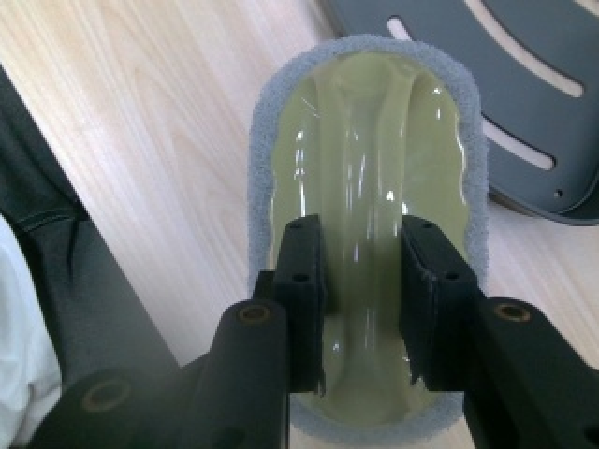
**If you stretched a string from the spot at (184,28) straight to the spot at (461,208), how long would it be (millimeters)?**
191 mm.

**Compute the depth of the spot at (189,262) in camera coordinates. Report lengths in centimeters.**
24.6 cm.

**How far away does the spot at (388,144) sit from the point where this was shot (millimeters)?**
96 mm.

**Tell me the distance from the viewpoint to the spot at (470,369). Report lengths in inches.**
2.9 in.

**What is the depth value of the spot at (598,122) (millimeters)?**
205 mm.

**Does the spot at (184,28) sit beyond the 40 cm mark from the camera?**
No.

